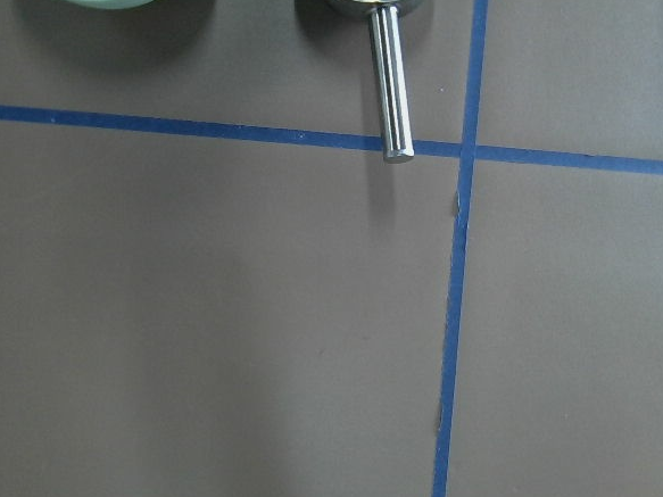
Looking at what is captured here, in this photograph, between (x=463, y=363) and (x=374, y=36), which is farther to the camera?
(x=463, y=363)

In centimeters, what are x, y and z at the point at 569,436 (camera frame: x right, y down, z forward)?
(17.4, 13.7, 37.9)

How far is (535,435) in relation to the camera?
378 millimetres

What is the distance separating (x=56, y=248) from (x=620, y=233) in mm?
397

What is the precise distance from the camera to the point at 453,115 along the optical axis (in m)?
0.370

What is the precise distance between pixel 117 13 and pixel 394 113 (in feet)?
0.669

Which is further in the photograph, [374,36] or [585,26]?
[585,26]

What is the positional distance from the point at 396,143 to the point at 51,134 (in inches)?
9.21

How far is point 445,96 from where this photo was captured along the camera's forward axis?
37.0cm

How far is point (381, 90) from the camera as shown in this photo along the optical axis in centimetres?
31.9

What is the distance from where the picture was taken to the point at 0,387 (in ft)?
1.196

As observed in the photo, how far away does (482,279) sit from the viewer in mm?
374

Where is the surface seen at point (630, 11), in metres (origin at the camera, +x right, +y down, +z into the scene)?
(0.214, -0.169, 0.372)

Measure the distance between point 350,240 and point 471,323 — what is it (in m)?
0.105

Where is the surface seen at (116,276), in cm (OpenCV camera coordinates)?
(-14.8, 2.0, 36.6)

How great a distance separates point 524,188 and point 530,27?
113mm

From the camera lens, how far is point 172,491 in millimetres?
370

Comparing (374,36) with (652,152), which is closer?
(374,36)

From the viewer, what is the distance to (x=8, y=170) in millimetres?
362

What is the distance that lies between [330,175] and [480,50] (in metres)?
0.138

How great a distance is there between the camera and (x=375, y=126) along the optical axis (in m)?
0.369
